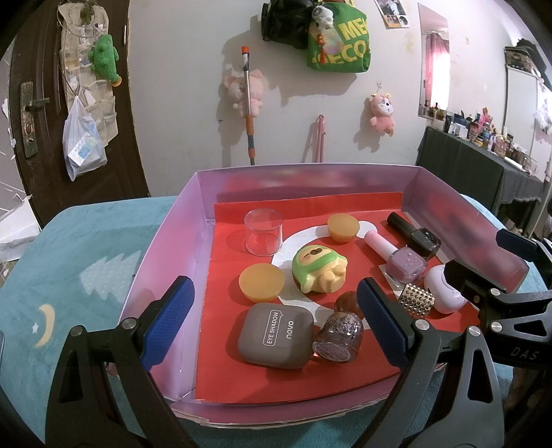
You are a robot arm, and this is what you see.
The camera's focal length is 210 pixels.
the green toy at pixel x=319, y=269 or the glitter bottle at pixel x=340, y=339 nearer camera: The glitter bottle
the grey case at pixel x=276, y=339 depth estimate: 4.7 in
point x=255, y=262 camera distance: 8.2 in
point x=276, y=70 distance to camera: 34.8 in
lens-to-red liner at pixel x=276, y=376 distance: 4.5 in
